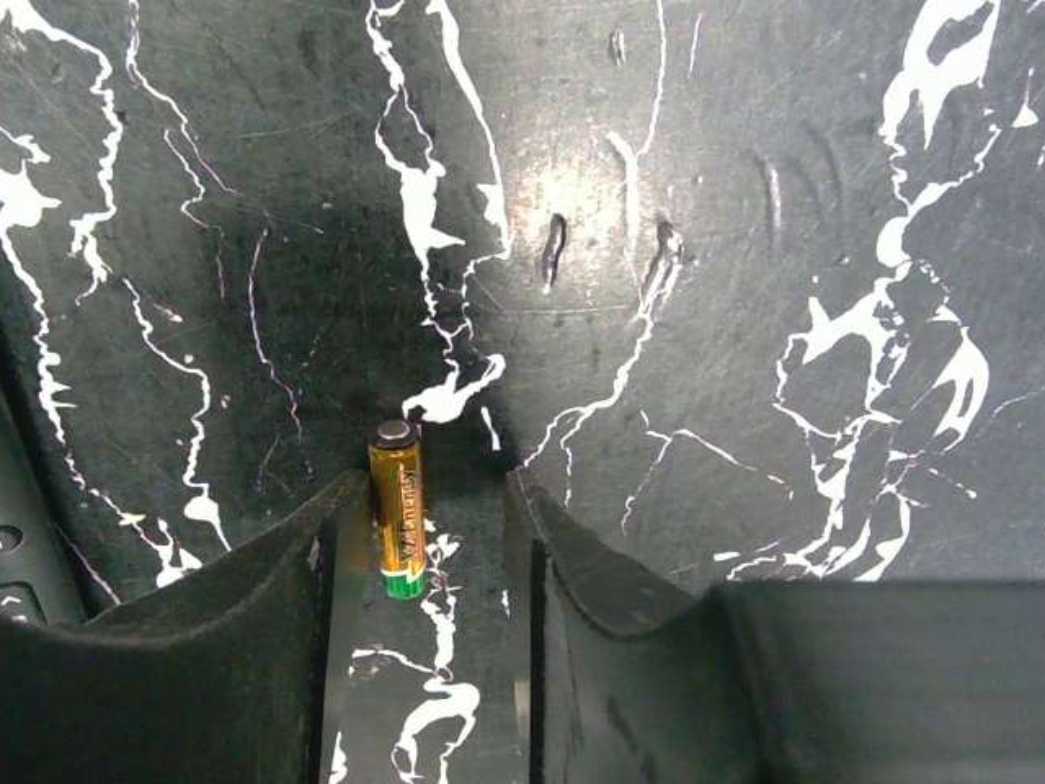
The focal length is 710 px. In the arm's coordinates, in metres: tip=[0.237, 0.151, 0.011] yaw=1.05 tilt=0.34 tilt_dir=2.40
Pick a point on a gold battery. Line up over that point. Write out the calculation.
Gold battery: pixel (397, 456)
Going straight down, the gripper lands at: (430, 481)
Gap right in the picture ≈ -0.006 m
Gap up in the picture ≈ 0.009 m
Picture right, in the arm's axes = (cos(yaw), sin(yaw)) = (cos(1.05), sin(1.05)) = (0.498, 0.867)
Picture up, in the arm's axes = (-sin(yaw), cos(yaw)) = (-0.867, 0.498)
Move = gap right × picture right + gap up × picture up = -0.006 × (0.498, 0.867) + 0.009 × (-0.867, 0.498) = (-0.011, -0.001) m
Goal = tip + move = (0.237, 0.151) + (-0.011, -0.001) = (0.226, 0.150) m
Length of the move = √((-0.011)² + (-0.001)²) = 0.011 m
Lined up before the move (within 0.02 m)? 0.011 < 0.02, so yes
